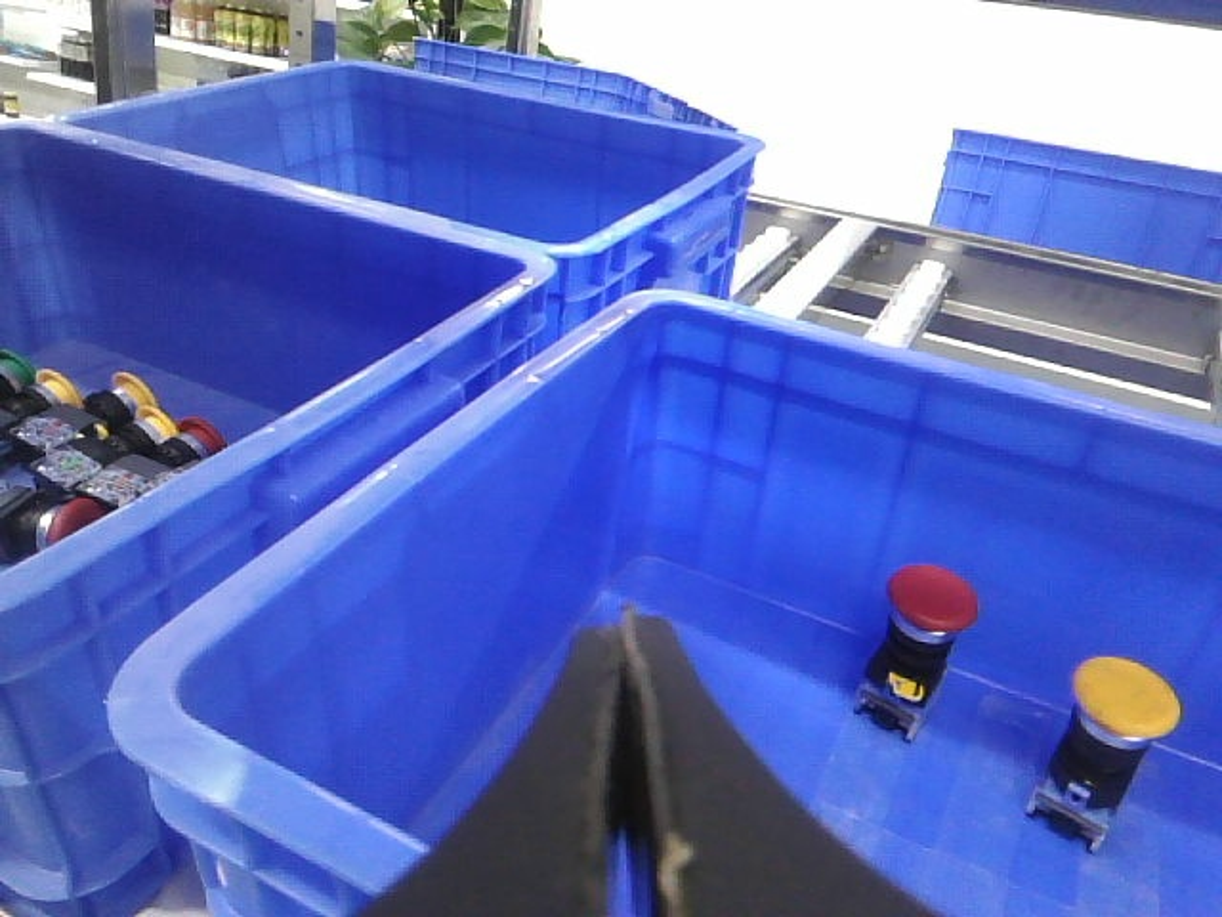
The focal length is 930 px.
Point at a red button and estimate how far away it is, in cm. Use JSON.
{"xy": [930, 597], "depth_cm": 39.5}
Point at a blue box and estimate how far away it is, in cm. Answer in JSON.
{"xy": [718, 467], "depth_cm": 46.9}
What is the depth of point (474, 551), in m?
0.351
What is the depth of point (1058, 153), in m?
1.010
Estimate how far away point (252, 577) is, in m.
0.255
